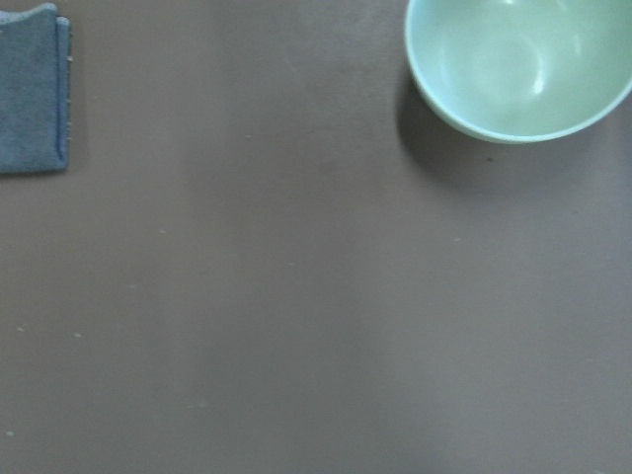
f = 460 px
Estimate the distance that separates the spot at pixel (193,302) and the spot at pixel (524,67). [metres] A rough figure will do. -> About 0.28 m
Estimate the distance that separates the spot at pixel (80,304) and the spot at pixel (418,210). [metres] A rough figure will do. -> About 0.26 m
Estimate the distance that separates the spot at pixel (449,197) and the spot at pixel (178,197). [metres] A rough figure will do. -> About 0.19 m
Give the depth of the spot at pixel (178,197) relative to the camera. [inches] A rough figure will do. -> About 13 in
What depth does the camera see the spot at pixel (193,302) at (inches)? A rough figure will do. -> About 13 in
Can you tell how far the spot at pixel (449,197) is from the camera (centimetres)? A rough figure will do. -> About 31 cm
